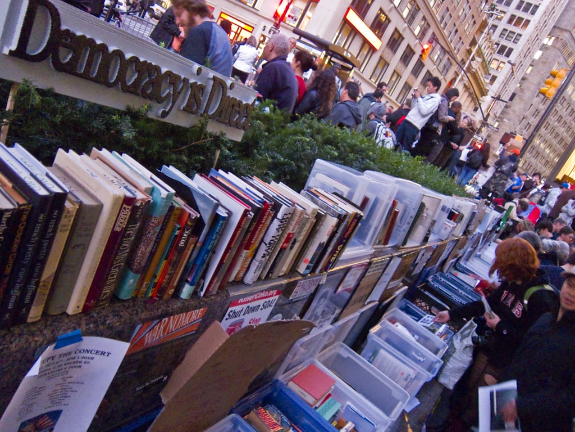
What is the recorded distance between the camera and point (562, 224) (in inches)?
401

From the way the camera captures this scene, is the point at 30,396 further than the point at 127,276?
No

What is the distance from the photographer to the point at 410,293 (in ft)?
17.8

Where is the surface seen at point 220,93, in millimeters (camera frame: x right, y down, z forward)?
(-358, -655, 2193)

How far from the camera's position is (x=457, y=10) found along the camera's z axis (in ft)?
125

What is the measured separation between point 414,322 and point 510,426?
1.84 m

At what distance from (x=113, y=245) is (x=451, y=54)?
152 feet

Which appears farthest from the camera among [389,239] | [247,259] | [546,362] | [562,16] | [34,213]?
[562,16]

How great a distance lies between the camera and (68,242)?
47.8 inches

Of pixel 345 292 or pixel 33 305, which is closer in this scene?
pixel 33 305

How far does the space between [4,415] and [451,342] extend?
4.25m

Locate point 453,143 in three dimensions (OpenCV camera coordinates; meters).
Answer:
(3.48, -1.51, 8.59)

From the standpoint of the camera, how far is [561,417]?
8.94ft

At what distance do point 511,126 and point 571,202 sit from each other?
65393 mm

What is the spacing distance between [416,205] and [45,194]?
344cm

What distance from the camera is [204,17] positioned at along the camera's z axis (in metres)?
3.33

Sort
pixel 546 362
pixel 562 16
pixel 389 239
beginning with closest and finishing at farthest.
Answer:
pixel 546 362 < pixel 389 239 < pixel 562 16

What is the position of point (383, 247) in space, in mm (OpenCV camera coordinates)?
(877, 289, 3742)

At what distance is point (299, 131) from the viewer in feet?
10.7

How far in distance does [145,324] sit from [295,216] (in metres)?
0.86

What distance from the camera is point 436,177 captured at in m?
5.63

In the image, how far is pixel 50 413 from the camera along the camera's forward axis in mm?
1270
